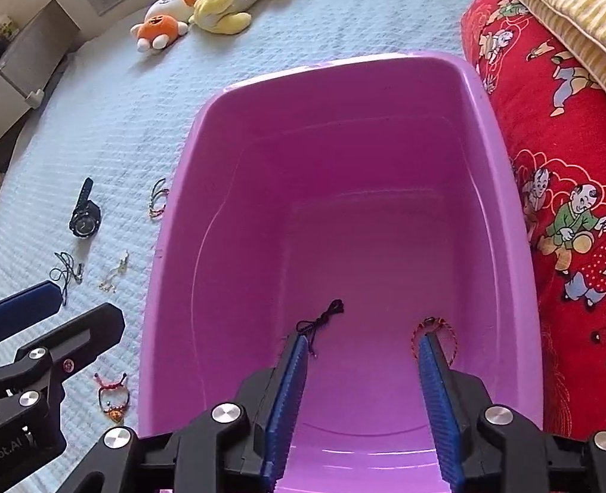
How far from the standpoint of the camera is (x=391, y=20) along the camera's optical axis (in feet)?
1.843

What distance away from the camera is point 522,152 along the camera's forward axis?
0.241m

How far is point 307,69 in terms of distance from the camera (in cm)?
29.5

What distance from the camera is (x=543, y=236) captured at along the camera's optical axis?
8.26 inches

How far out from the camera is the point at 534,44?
232 mm

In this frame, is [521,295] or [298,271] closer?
[521,295]

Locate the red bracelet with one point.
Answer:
[435, 329]

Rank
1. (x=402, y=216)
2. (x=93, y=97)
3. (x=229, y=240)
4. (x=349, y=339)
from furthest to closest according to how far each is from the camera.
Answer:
(x=93, y=97) → (x=402, y=216) → (x=349, y=339) → (x=229, y=240)

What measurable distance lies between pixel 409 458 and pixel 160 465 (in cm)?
31.7

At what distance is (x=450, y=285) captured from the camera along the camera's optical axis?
361 mm

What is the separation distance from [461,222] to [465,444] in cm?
29.6

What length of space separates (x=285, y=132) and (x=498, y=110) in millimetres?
206

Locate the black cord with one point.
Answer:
(334, 308)

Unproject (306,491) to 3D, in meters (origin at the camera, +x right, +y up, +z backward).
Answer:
(-0.004, -0.178, -0.225)

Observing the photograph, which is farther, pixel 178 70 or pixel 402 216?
pixel 178 70

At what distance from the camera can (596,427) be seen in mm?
140

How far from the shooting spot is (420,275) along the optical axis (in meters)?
0.378

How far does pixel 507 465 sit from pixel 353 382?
1.044ft

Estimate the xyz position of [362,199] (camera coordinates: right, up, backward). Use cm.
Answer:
(7.1, 5.7, -43.5)
